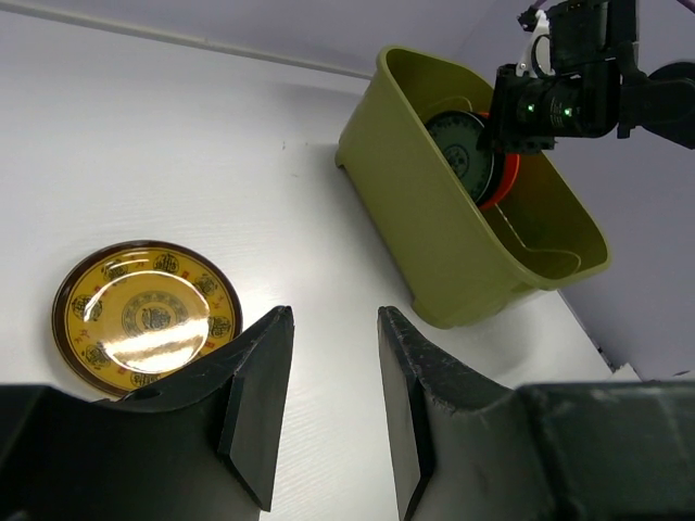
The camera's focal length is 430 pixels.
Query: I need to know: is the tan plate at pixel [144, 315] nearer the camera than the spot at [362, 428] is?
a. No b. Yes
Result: b
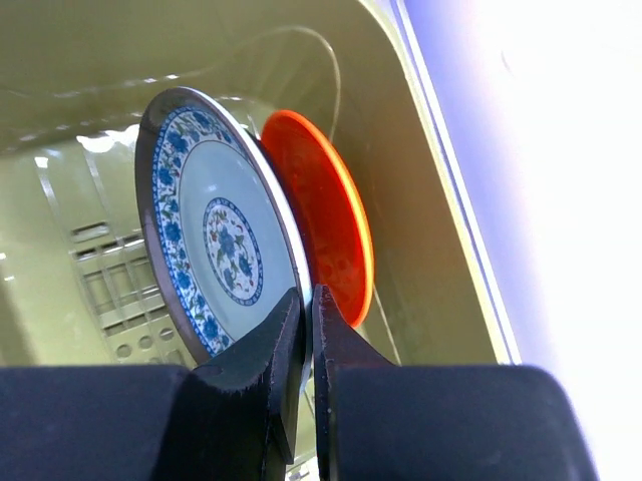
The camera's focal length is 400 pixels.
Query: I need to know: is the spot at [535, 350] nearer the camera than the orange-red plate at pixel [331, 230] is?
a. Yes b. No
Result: b
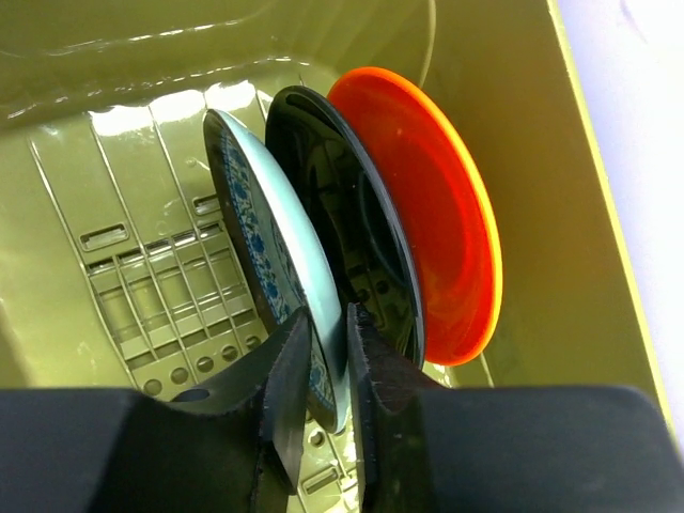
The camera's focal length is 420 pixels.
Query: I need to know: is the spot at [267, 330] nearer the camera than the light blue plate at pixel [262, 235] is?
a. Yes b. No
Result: b
